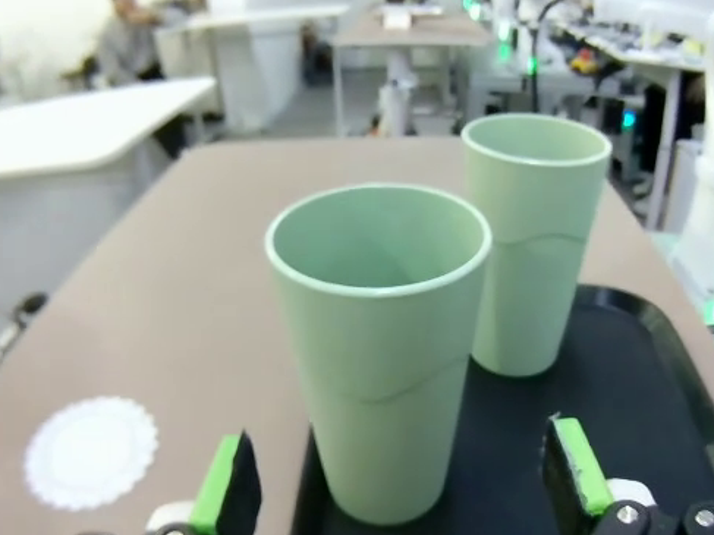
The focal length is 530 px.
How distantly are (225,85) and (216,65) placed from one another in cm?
16.8

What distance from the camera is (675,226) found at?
1.97 meters

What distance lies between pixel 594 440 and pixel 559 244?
0.417 ft

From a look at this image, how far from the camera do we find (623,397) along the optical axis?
327 mm

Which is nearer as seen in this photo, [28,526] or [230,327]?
[28,526]

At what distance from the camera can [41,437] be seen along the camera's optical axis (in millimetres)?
320

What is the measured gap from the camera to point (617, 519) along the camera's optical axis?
0.315ft

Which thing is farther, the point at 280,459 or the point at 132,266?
the point at 132,266

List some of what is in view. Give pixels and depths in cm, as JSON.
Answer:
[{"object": "bare coaster", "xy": [90, 452], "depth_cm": 31.2}]

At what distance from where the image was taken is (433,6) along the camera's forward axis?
2437 millimetres

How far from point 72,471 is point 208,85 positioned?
44.92 inches

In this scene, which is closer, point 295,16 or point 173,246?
point 173,246

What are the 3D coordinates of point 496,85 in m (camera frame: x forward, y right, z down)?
(1.866, 0.517, -0.674)

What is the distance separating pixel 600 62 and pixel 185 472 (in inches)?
82.92

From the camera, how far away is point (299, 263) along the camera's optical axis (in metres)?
0.23

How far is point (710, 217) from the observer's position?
603mm

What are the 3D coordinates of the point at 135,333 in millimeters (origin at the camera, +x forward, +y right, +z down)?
(421, -186, 55)

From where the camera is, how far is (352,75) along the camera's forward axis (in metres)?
4.58
